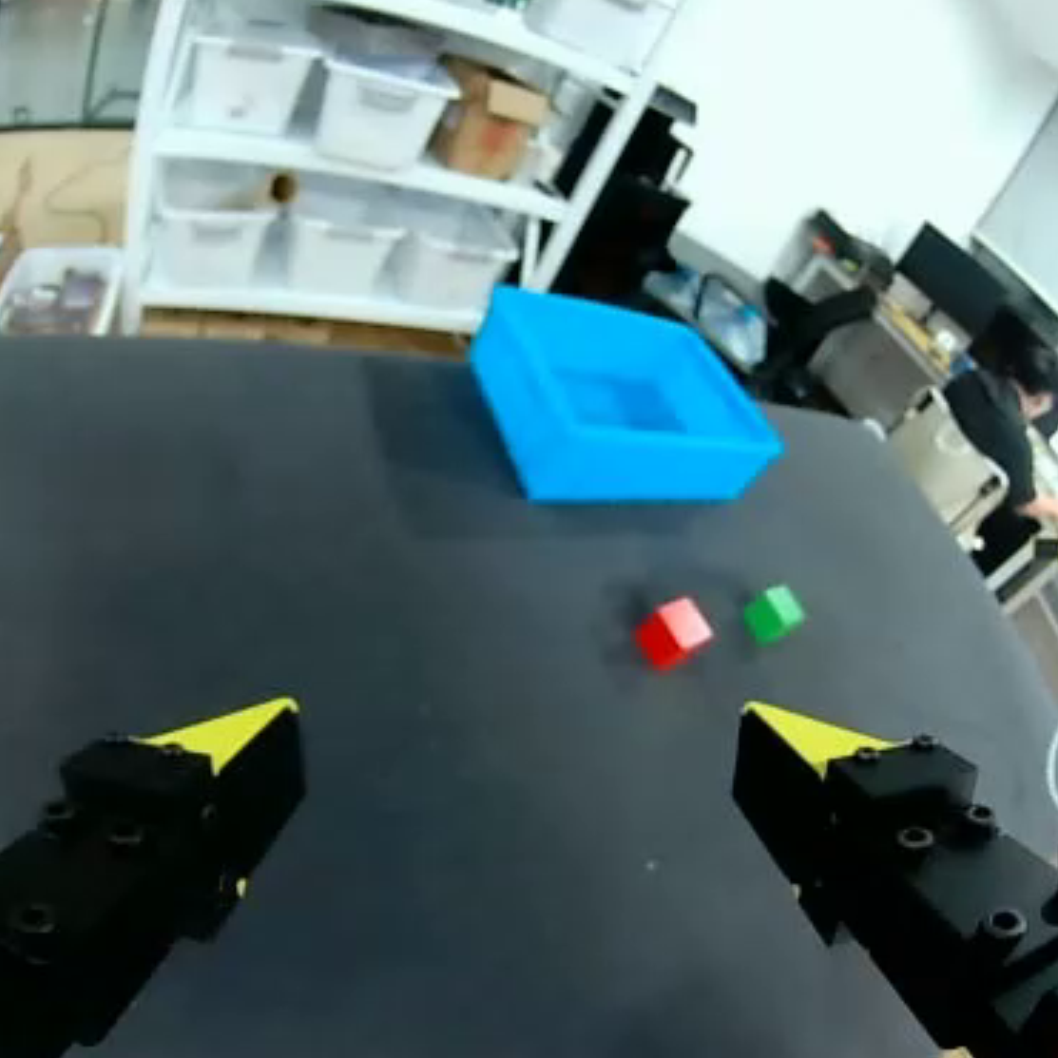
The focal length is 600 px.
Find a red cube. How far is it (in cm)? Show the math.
Position in the image: (674, 631)
Edge pixels: (643, 652), (700, 614)
Size in the image = √((700 - 643)² + (652 - 614)²) = 69 px
Physical size ≈ 4.2 cm
Distance = focal length · physical size / size in the image = 600 · 4.2 / 69 = 36.5 cm
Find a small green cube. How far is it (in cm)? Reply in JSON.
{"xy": [774, 611], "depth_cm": 40.2}
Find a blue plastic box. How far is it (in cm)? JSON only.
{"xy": [617, 406], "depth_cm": 54.0}
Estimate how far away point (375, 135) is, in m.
1.120
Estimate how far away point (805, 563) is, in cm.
51.2
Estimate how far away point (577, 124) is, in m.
1.708
